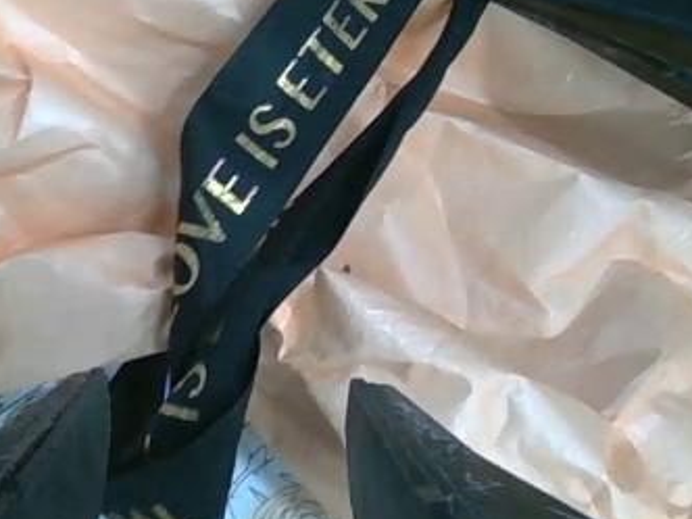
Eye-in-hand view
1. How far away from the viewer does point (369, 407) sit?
It's 5.0 inches away.
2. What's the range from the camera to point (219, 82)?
Looks like 6.7 inches.
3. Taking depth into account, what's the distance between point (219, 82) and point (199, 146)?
About 0.5 inches.
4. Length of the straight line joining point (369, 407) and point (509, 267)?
My estimate is 4.0 inches.
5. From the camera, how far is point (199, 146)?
The depth is 6.6 inches.
